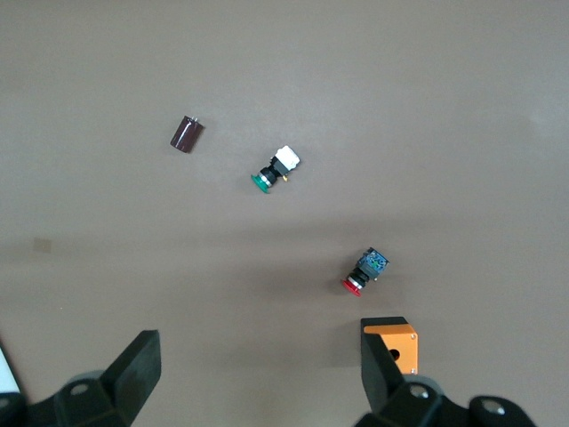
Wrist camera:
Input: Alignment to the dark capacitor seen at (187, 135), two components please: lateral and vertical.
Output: Left: 14.1 centimetres, up: 13.9 centimetres
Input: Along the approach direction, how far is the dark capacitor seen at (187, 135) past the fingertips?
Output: 39.2 centimetres
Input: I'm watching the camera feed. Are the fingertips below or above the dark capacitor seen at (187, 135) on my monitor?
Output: Below
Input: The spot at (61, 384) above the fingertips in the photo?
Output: No
